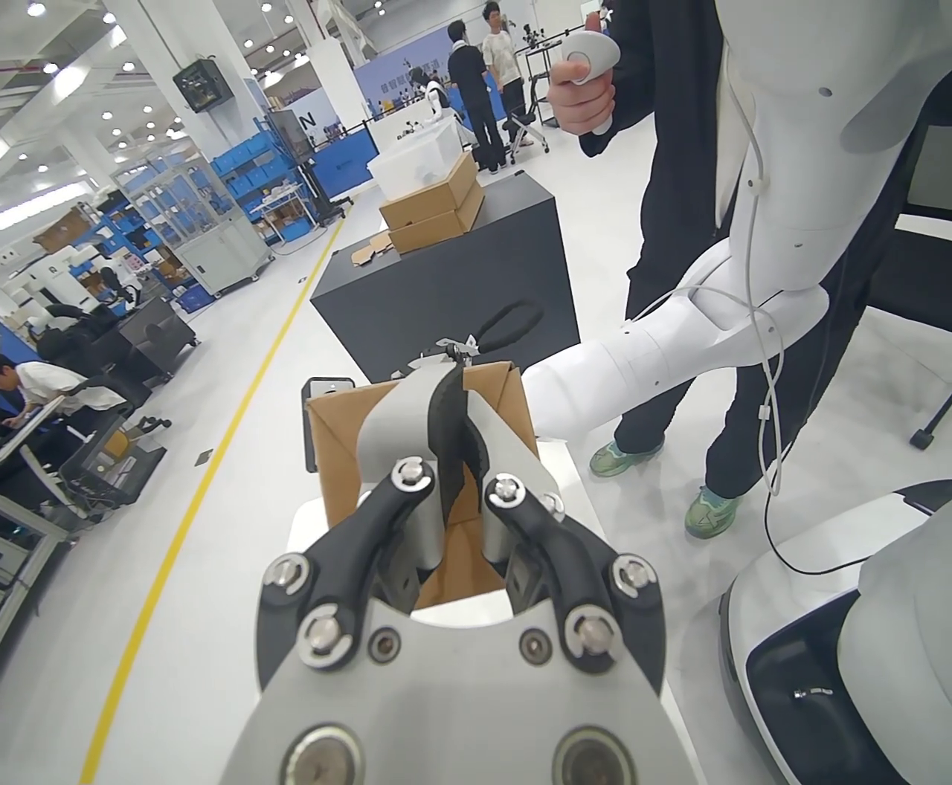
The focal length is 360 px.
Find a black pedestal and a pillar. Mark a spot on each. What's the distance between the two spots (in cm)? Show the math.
Black pedestal: at (388, 309), depth ~ 104.4 cm
Pillar: at (169, 33), depth ~ 366.6 cm
Difference across the image ~ 522.1 cm
Depth difference = 366.6 - 104.4 = 262.2 cm
Straight-line distance = sqrt(difference across the image**2 + depth difference**2) = sqrt(522.1**2 + 262.2**2) = 584.2 cm
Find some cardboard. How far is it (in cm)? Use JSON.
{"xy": [448, 195], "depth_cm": 86.5}
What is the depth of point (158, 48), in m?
3.713
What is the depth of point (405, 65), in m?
5.565
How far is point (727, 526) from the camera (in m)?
1.041
